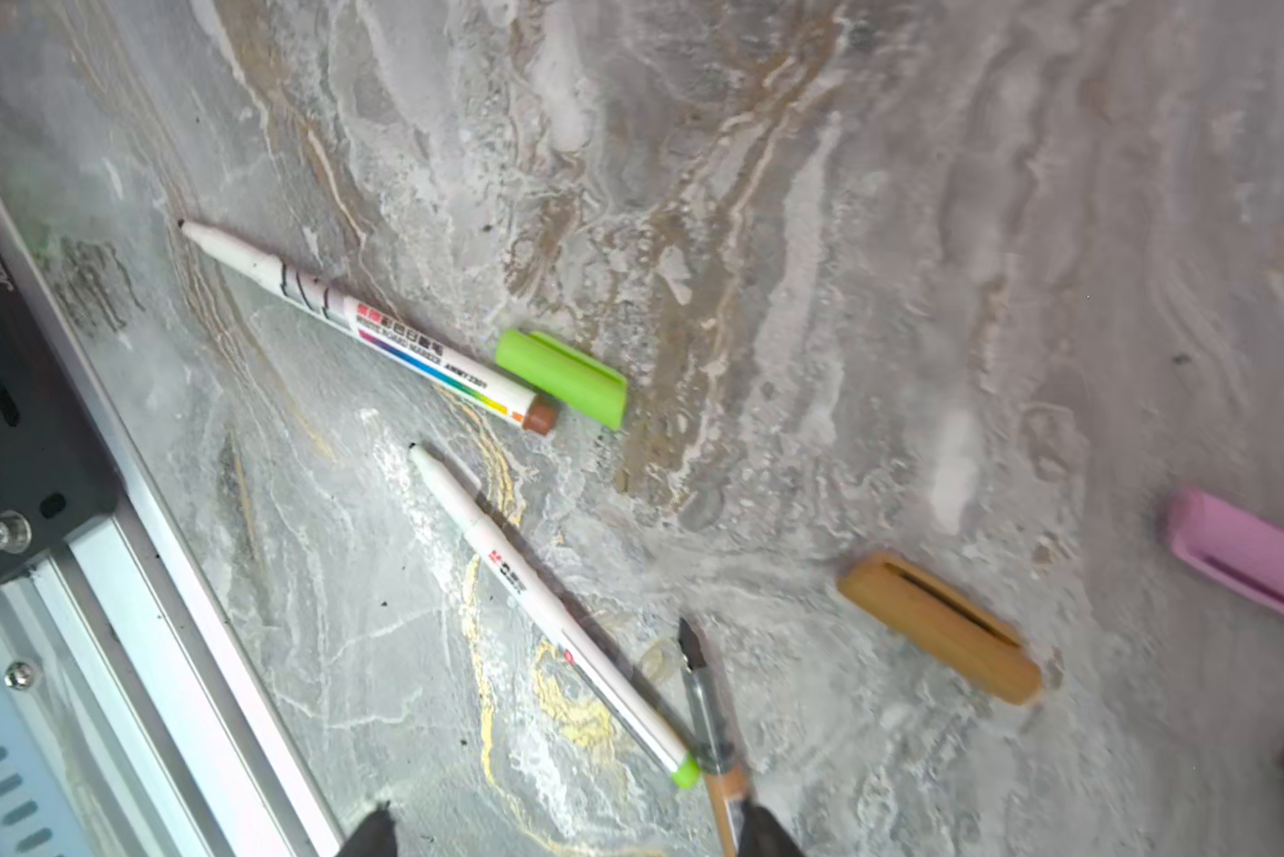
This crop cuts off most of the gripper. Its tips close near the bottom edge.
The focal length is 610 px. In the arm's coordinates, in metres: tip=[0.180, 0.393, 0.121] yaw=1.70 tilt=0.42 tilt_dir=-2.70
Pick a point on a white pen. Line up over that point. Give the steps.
White pen: at (487, 539)
Spot straight below the gripper: (598, 649)
Gap right in the image ~ -0.033 m
Gap up in the image ~ 0.032 m
Image right, in the arm's axes = (cos(yaw), sin(yaw)) = (cos(1.70), sin(1.70)) = (-0.129, 0.992)
Image up, in the arm's axes = (-sin(yaw), cos(yaw)) = (-0.992, -0.129)
Move = gap right * image right + gap up * image up = -0.033 * (-0.129, 0.992) + 0.032 * (-0.992, -0.129) = (-0.027, -0.037) m
New position = tip + move = (0.180, 0.393) + (-0.027, -0.037) = (0.153, 0.356) m
Distance to move = sqrt((-0.027)**2 + (-0.037)**2) = 0.046 m
Already lined up (within 0.02 m)? 0.046 >= 0.02, so no
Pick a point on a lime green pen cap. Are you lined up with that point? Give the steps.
Lime green pen cap: at (535, 357)
Spot straight below the gripper: (598, 649)
Gap right in the image ~ -0.018 m
Gap up in the image ~ 0.082 m
Image right, in the arm's axes = (cos(yaw), sin(yaw)) = (cos(1.70), sin(1.70)) = (-0.129, 0.992)
Image up, in the arm's axes = (-sin(yaw), cos(yaw)) = (-0.992, -0.129)
Move = gap right * image right + gap up * image up = -0.018 * (-0.129, 0.992) + 0.082 * (-0.992, -0.129) = (-0.079, -0.028) m
New position = tip + move = (0.180, 0.393) + (-0.079, -0.028) = (0.101, 0.365) m
Distance to move = sqrt((-0.079)**2 + (-0.028)**2) = 0.084 m
Lined up (within 0.02 m)? 0.084 >= 0.02, so no
